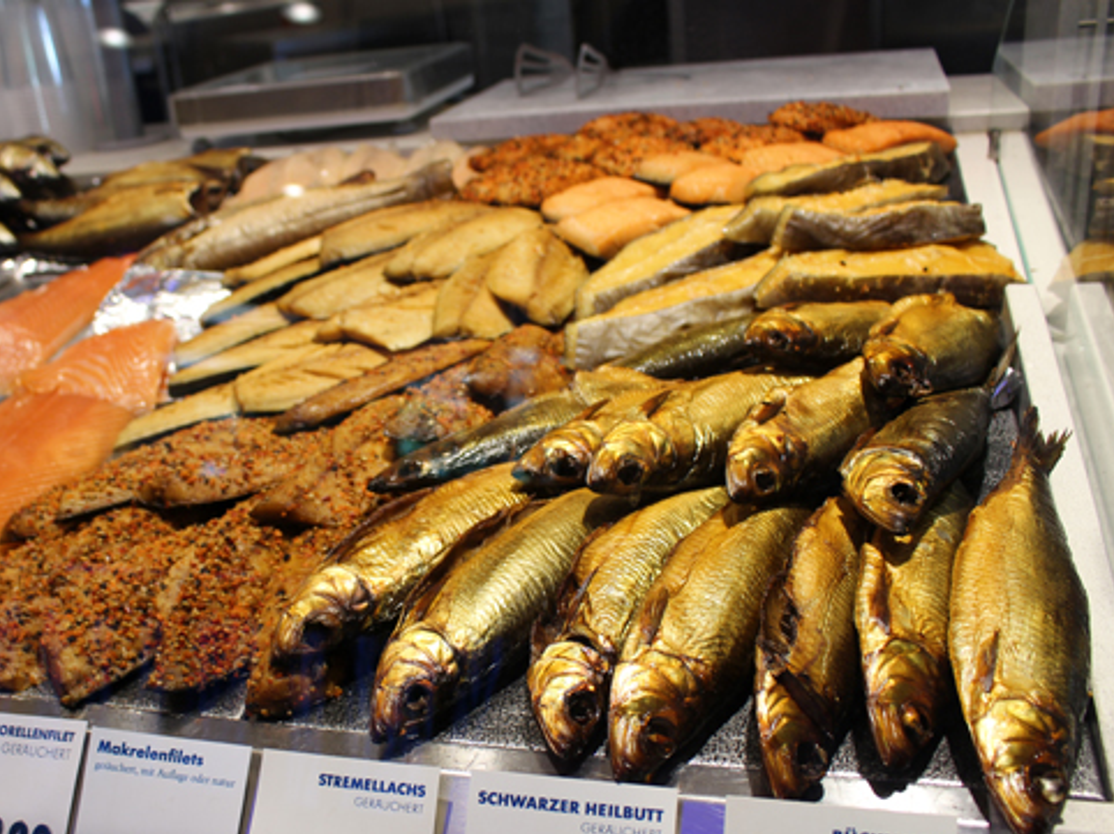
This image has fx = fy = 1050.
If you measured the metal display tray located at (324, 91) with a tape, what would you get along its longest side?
0.36 meters

